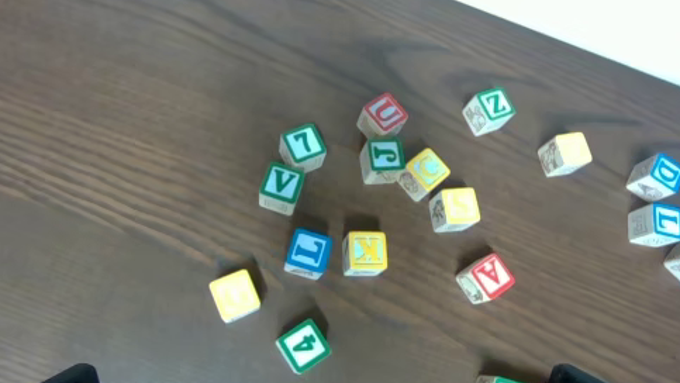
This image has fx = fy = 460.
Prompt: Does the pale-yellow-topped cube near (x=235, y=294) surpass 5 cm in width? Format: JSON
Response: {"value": false}

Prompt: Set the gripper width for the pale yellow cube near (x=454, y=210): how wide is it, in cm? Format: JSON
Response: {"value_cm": 4.0}

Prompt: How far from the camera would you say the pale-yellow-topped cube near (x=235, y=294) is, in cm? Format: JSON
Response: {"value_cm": 34.0}

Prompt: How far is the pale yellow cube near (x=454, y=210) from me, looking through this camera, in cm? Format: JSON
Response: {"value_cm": 38.2}

